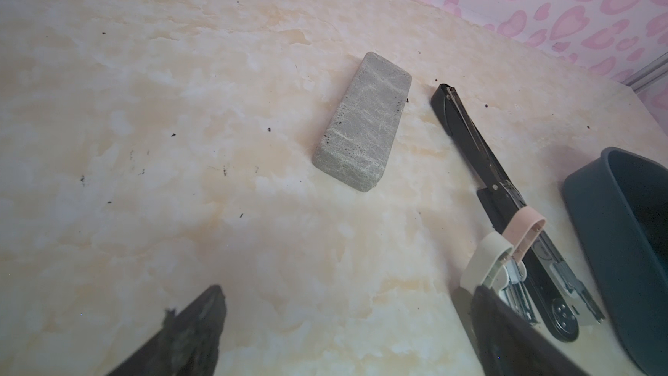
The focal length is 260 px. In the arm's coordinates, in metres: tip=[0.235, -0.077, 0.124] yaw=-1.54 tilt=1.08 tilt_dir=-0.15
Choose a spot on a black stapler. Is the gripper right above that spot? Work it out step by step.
Black stapler: at (499, 194)
Going straight down, the gripper lands at: (290, 319)
Offset right in the image ≈ 0.219 m
Offset up in the image ≈ 0.113 m
Image right, in the arm's axes = (cos(yaw), sin(yaw)) = (cos(-1.54), sin(-1.54)) = (0.031, -1.000)
Image up, in the arm's axes = (-sin(yaw), cos(yaw)) = (1.000, 0.031)
Move = offset right × image right + offset up × image up = 0.219 × (0.031, -1.000) + 0.113 × (1.000, 0.031) = (0.120, -0.215) m
New position = tip + move = (0.235, -0.077) + (0.120, -0.215) = (0.355, -0.292) m
Distance to move = √(0.120² + (-0.215)²) = 0.246 m
Lined up (within 0.02 m)? 0.246 ≥ 0.02, so no
